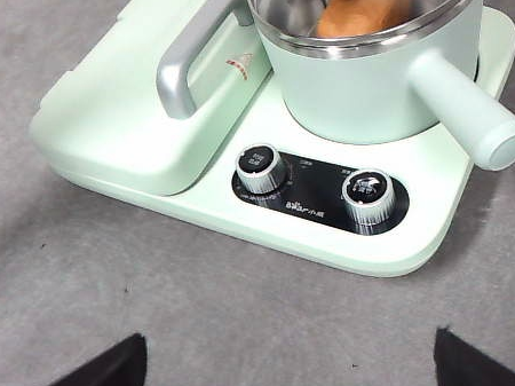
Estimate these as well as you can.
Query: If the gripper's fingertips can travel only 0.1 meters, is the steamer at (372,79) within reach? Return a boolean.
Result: False
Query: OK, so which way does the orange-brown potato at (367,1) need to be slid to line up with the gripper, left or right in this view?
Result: Left.
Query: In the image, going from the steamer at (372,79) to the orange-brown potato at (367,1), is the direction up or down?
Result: Up.
